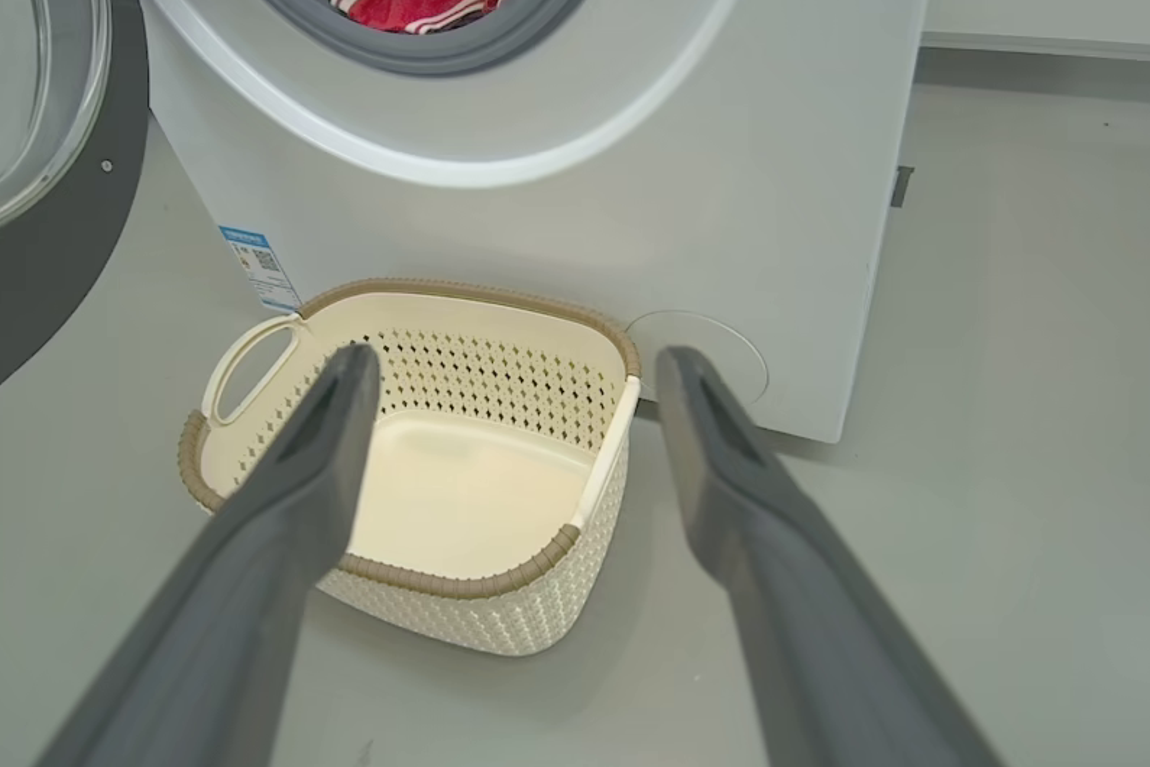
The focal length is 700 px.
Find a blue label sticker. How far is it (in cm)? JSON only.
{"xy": [248, 242], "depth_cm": 66.4}
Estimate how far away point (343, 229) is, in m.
0.586
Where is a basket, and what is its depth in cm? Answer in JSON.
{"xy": [492, 492], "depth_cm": 54.8}
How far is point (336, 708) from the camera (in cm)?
45.0
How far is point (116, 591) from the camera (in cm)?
54.9
